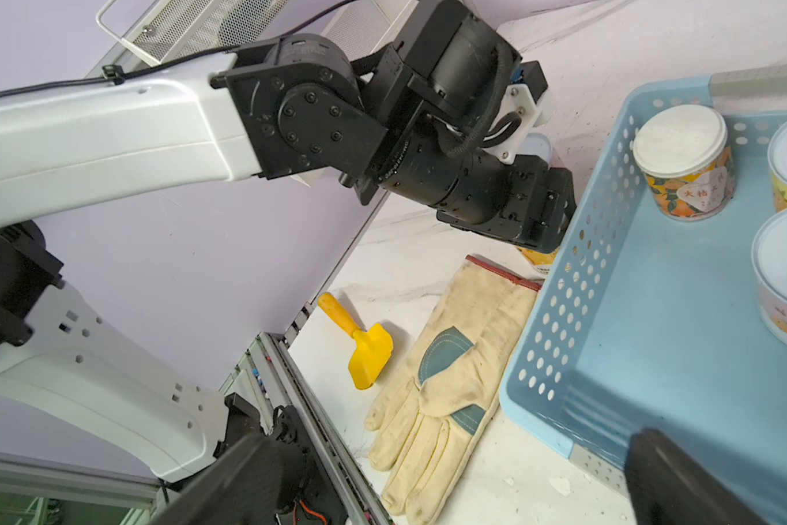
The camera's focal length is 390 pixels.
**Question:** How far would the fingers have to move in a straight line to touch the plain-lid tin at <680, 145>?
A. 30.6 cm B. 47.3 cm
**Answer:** A.

